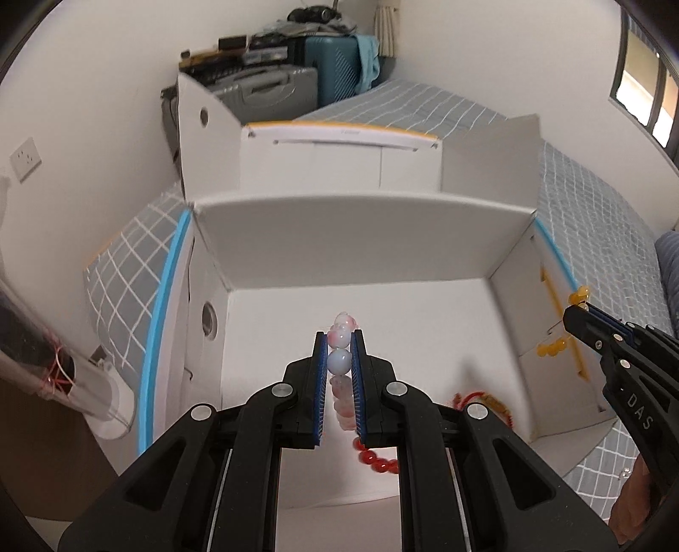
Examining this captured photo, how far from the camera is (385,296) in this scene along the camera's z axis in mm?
278

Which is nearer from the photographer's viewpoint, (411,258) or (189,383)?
(189,383)

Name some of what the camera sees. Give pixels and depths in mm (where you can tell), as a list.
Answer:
- open white box (360, 229): 215 mm
- clear bag (55, 373)
- pink bead bracelet (341, 335)

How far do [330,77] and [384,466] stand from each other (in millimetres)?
974

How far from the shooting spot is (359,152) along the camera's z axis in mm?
384

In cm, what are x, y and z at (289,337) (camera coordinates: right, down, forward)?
(-4.6, 5.7, 24.4)

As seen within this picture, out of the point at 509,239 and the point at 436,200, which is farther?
the point at 509,239

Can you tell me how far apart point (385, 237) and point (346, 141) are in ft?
0.771

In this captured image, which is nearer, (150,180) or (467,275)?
(467,275)

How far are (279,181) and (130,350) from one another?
318 mm

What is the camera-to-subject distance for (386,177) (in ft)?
1.320

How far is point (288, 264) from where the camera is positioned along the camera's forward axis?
24.4cm

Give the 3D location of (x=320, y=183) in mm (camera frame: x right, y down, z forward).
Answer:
(-27, -149, 390)

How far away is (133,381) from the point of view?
0.218m

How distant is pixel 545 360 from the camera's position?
0.198m

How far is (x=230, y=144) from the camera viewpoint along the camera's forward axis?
28.9 cm

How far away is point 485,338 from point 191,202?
0.317m

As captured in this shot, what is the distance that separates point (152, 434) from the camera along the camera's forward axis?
90 mm
